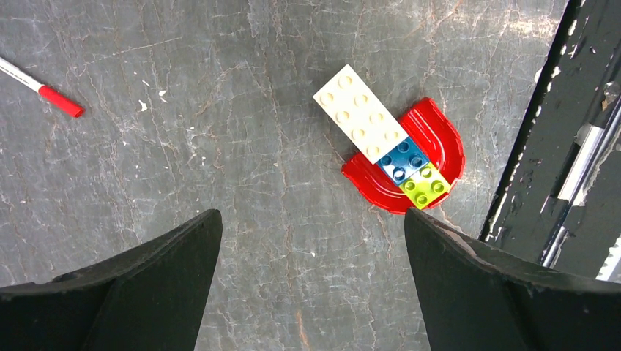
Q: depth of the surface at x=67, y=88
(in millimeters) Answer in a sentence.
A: It's about 309 mm away.
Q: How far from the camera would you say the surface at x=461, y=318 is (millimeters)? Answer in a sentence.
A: The depth is 91 mm.
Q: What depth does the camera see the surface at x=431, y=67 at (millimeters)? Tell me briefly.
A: Close to 270 mm.
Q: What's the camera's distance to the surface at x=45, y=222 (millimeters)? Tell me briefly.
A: Roughly 364 mm.
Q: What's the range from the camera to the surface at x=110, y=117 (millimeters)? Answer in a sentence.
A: That's 314 mm.
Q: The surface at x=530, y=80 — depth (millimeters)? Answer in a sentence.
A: It's 266 mm away.
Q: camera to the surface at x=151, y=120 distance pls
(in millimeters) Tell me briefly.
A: Depth: 311 mm.
